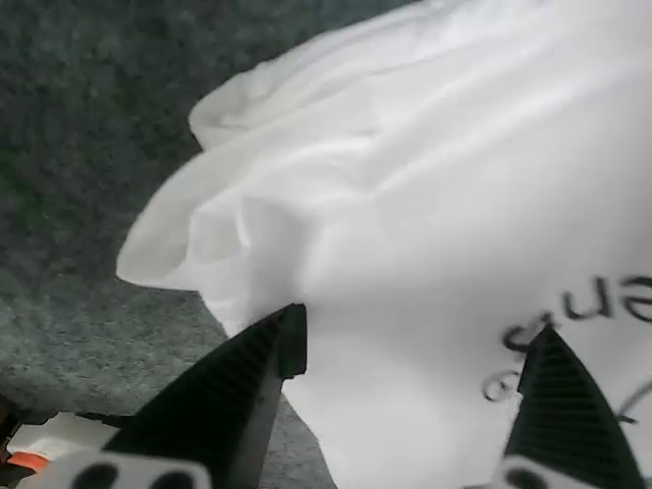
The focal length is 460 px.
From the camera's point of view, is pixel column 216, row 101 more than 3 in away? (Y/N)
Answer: Y.
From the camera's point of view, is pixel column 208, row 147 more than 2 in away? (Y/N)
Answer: Y.
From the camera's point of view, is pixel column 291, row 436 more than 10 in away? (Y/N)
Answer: N.
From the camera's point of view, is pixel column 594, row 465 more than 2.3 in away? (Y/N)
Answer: Y.
